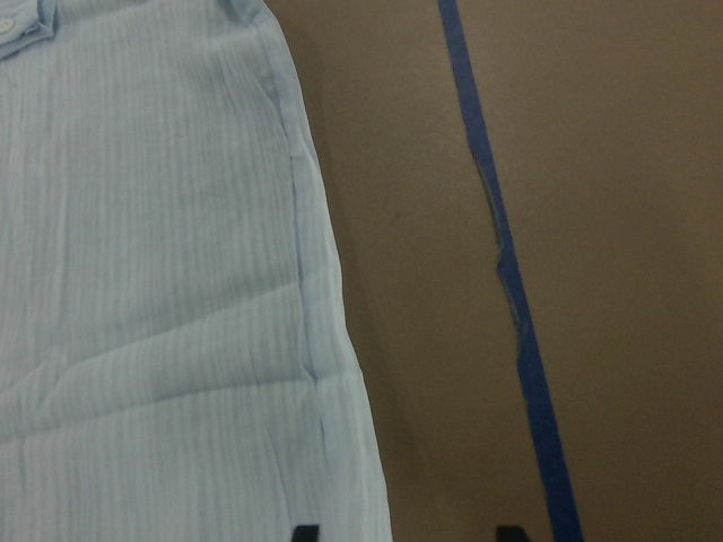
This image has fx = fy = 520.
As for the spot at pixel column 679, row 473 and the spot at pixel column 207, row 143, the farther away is the spot at pixel column 207, row 143.
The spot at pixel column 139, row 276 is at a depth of twenty-five centimetres.
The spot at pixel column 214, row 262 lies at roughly twenty-four centimetres from the camera.
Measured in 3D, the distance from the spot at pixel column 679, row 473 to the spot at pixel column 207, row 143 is twenty-five centimetres.
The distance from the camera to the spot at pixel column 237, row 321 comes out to twenty-three centimetres.
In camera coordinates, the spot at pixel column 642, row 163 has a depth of twenty-three centimetres.
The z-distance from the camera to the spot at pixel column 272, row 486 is twenty centimetres.
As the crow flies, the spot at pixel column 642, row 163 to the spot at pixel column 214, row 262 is twenty centimetres.
